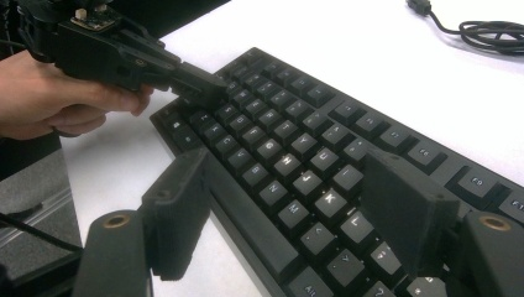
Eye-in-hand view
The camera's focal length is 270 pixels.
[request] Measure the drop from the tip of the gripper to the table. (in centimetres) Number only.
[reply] 7.0
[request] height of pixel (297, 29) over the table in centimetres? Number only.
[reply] 0.0
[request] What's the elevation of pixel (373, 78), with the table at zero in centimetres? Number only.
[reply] 0.0
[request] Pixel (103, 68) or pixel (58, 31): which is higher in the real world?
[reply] pixel (58, 31)
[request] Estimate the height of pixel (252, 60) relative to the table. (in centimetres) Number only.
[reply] 2.0
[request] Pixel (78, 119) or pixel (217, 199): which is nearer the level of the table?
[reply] pixel (217, 199)
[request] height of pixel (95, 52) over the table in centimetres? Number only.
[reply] 9.2
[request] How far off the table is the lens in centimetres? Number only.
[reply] 16.0
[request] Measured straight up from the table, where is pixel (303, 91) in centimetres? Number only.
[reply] 2.1
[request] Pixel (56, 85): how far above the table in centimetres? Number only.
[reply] 7.7
